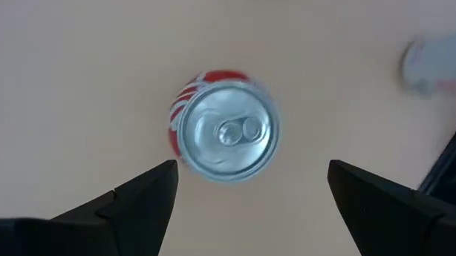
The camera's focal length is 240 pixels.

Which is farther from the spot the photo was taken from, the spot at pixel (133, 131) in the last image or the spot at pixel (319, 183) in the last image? the spot at pixel (319, 183) in the last image
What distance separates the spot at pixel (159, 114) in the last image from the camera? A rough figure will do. 23 centimetres
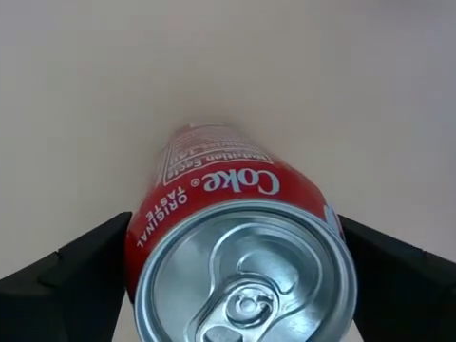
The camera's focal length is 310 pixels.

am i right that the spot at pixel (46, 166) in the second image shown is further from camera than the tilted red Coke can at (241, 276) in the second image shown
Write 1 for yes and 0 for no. 1
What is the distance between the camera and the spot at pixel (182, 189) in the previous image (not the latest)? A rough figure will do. 24 centimetres
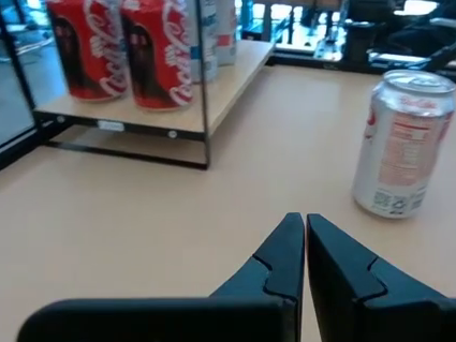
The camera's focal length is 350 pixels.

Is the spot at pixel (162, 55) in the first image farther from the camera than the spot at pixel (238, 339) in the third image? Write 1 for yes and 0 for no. 1
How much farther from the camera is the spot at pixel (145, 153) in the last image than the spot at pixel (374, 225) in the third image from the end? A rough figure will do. 34 centimetres
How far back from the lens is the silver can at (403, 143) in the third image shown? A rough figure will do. 26 centimetres
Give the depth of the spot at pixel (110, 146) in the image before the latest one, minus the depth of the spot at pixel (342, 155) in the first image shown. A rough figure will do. -12 centimetres
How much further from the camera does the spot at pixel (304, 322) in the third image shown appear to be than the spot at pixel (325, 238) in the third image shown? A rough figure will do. 14 centimetres
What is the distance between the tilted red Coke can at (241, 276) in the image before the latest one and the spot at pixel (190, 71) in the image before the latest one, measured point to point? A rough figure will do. 13 centimetres
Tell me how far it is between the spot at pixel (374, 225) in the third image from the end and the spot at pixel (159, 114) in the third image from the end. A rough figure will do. 19 centimetres
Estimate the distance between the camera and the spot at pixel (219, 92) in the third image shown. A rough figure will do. 45 centimetres
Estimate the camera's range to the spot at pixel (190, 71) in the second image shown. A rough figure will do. 17 centimetres
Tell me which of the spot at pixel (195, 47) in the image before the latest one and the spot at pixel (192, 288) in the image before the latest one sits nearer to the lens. the spot at pixel (192, 288) in the image before the latest one
